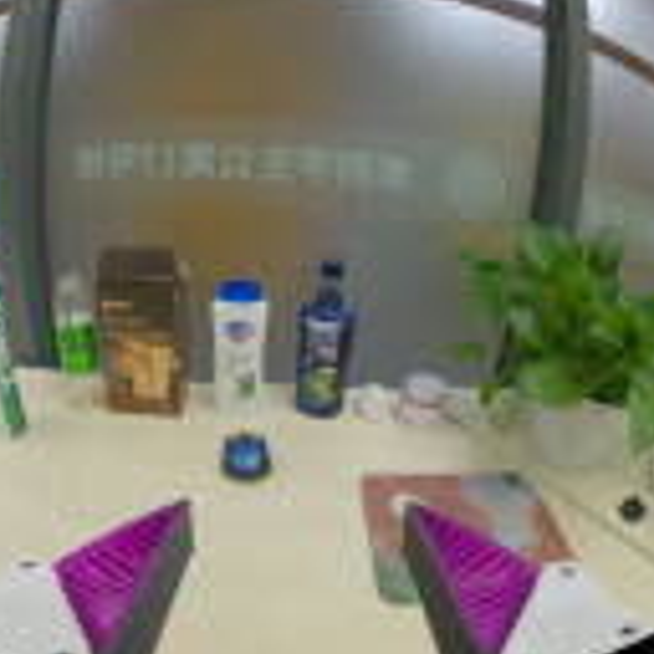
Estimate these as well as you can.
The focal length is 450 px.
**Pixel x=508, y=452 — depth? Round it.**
0.64 meters

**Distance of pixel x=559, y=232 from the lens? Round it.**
0.61 meters

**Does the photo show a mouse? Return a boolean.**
True

